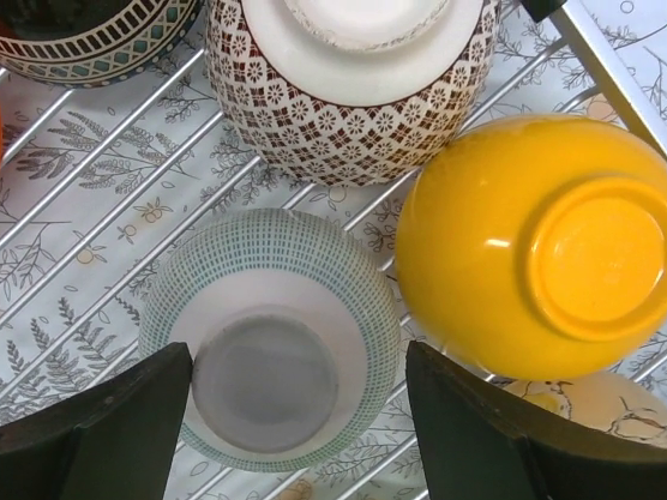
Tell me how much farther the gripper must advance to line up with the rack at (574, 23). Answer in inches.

4

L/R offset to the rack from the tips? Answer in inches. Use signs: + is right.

4

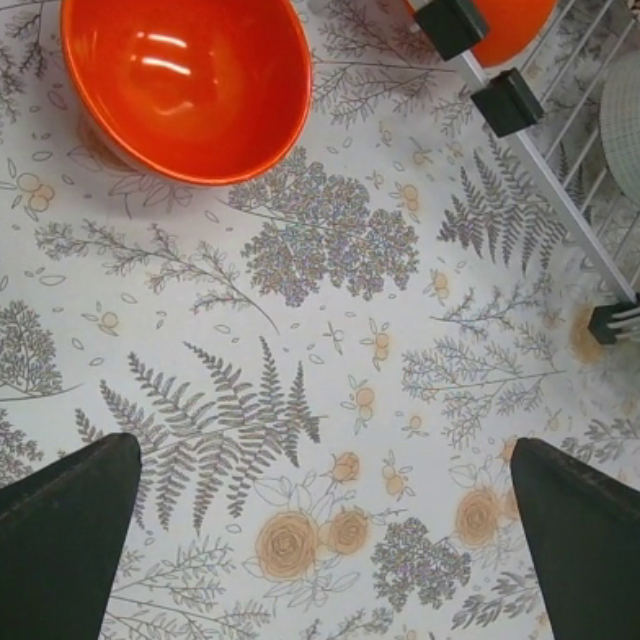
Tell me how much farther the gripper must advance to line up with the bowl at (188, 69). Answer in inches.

9

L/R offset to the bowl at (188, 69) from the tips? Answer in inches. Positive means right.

-3

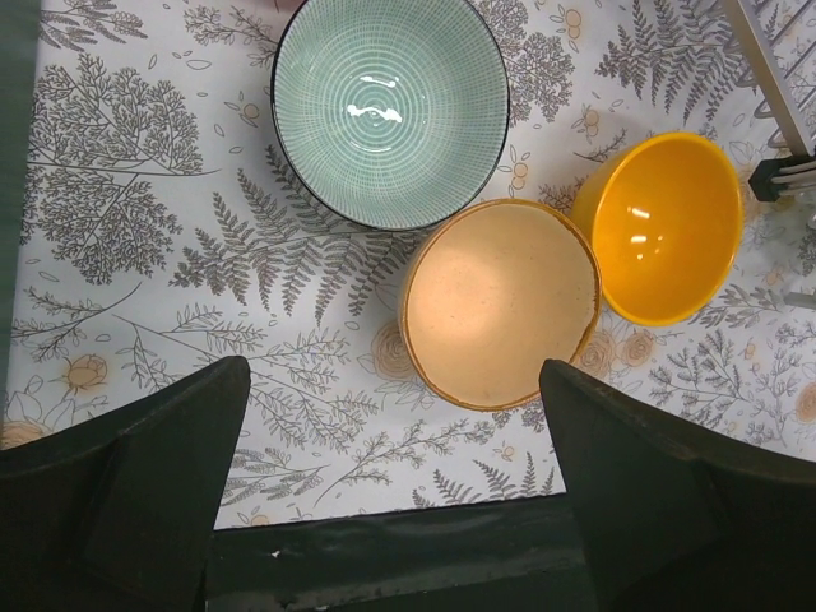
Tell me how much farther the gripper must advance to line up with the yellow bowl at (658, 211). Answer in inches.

7

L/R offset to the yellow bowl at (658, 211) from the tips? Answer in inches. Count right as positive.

7

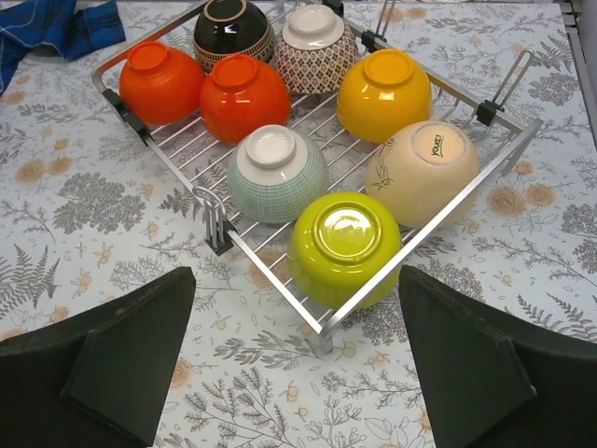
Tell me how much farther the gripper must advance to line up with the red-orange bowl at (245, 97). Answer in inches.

11

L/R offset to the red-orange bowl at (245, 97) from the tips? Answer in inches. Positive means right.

-2

